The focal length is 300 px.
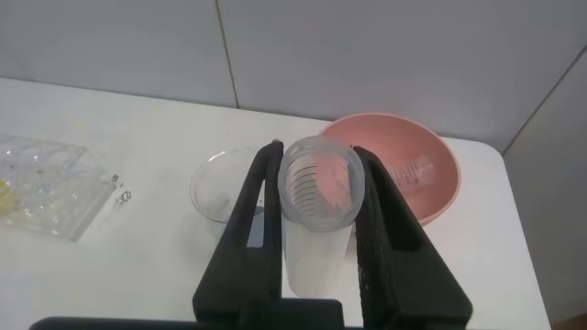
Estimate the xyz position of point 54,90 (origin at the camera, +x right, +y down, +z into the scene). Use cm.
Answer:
(-42.7, -14.1, 53.1)

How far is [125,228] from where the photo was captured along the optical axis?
345mm

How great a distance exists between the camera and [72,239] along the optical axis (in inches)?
13.30

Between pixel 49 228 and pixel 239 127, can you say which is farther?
pixel 239 127

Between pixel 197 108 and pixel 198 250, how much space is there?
252mm

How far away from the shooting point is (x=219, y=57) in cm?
41.6

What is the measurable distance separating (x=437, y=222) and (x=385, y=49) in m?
0.212

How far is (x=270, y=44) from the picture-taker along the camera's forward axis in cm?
38.3

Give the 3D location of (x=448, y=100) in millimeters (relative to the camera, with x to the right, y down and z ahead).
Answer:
(204, -89, 386)

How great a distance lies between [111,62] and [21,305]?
35.1 cm

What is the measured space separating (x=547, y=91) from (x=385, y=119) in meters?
0.192

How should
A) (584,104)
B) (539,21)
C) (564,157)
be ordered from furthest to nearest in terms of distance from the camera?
(564,157) > (584,104) > (539,21)

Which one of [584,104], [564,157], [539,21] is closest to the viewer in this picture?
[539,21]

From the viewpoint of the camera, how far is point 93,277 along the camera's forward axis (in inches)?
12.17

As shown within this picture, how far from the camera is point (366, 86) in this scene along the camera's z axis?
1.307ft

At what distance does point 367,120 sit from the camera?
356 mm

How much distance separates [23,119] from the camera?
0.486 meters

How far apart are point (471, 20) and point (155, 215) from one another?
0.413m

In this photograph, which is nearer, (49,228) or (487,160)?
(49,228)

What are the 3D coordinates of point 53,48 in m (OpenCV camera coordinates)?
(-0.382, -0.193, 0.473)

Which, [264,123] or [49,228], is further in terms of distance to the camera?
[264,123]

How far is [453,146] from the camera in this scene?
1.371ft
